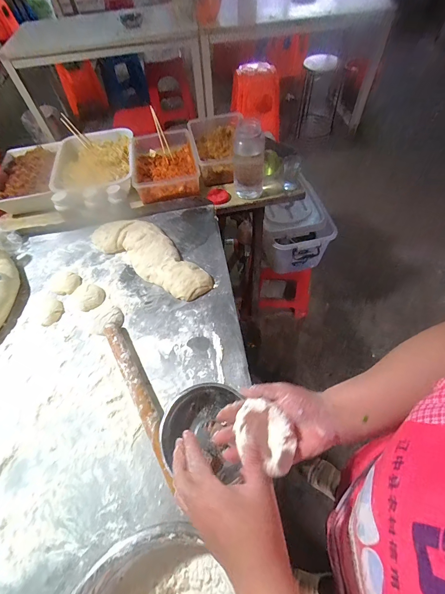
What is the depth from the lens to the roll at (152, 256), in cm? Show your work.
Edge pixels: (104, 224), (207, 292)
Physical span parallel to the image plane ≈ 30.6 cm
Apparent span = √((207 − 104)² + (292 − 224)²) = 123 px
Focal length ≈ 290 px
Depth = focal length × physical span ÷ apparent span = 290 × 30.6 ÷ 123 = 72.1 cm
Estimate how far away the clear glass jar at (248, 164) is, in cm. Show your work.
Edge pixels: (250, 119), (246, 199)
Physical span parallel to the image plane ≈ 22.9 cm
Apparent span = √((250 − 246)² + (199 − 119)²) = 80 px
Depth = focal length × physical span ÷ apparent span = 290 × 22.9 ÷ 80 = 83.0 cm
